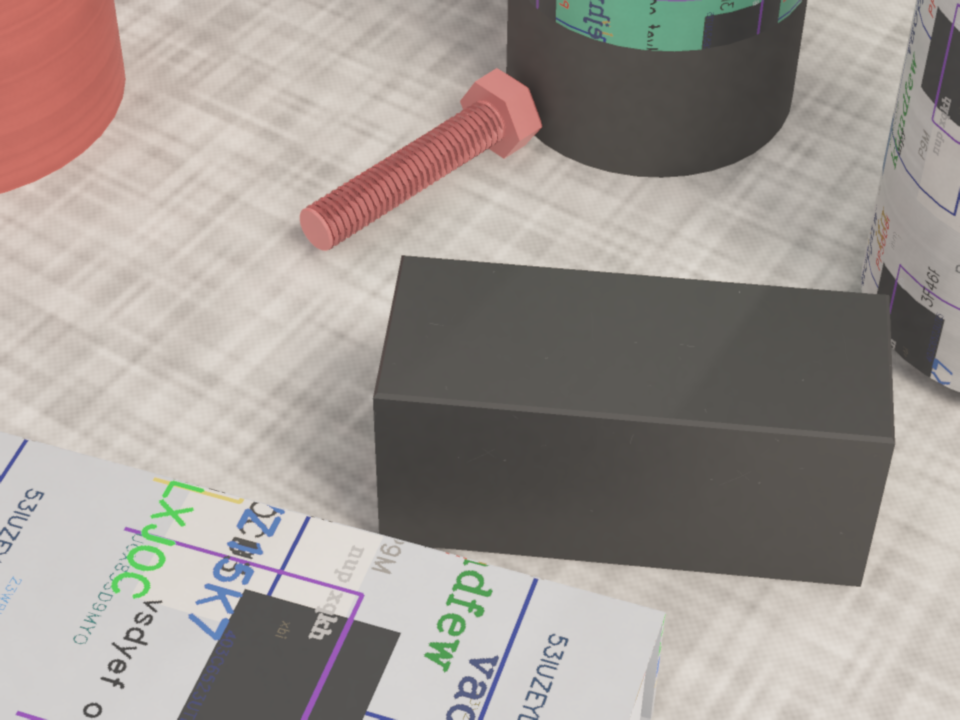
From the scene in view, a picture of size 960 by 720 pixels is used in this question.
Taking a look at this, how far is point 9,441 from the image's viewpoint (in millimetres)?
398

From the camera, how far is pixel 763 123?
1.667 ft

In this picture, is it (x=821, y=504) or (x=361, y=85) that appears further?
(x=361, y=85)

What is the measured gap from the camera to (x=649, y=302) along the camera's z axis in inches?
16.10

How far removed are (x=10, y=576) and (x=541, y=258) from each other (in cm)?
16.4

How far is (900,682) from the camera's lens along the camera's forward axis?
0.402m

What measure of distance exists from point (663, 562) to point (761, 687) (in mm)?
34

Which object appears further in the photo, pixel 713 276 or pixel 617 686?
pixel 713 276

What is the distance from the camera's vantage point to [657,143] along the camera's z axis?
498 mm

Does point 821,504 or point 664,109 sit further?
point 664,109

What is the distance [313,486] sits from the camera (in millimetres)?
436

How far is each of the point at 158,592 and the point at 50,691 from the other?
28 mm

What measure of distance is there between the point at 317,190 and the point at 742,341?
142 mm

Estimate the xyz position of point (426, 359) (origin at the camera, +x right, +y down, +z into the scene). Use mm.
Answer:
(-11, 0, 398)

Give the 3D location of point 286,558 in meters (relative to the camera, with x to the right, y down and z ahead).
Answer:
(-0.036, 0.037, 0.379)

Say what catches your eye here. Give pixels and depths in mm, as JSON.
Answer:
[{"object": "box", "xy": [634, 419], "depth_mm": 388}]

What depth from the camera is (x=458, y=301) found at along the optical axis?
16.09 inches

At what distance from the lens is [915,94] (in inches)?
16.44
